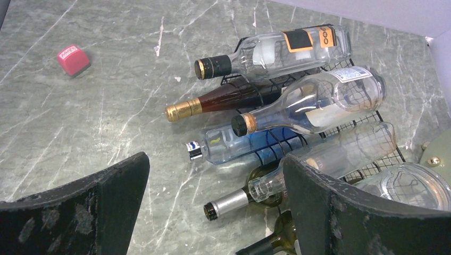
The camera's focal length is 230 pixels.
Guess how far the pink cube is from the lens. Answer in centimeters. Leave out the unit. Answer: 39.4
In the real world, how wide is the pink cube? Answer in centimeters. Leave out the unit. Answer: 4.5
